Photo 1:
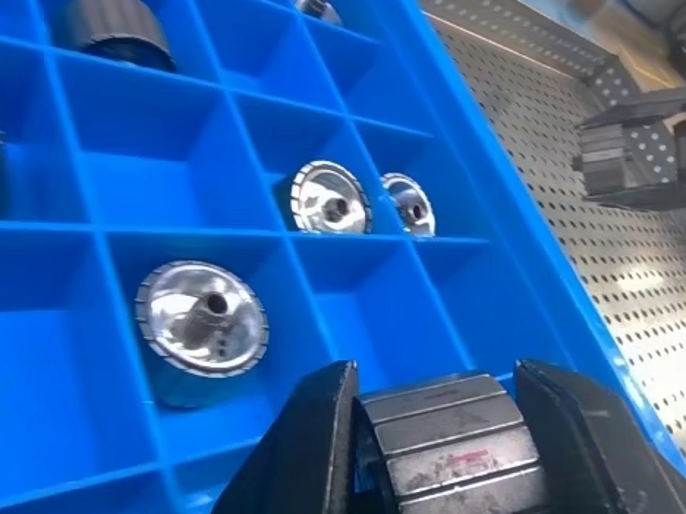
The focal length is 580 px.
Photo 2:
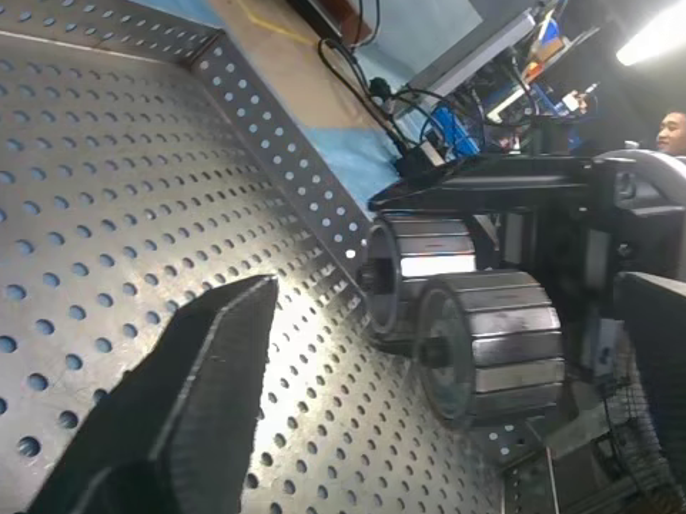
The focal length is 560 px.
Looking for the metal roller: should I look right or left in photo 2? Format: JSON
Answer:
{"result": "right"}
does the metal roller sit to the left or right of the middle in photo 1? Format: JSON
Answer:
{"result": "left"}
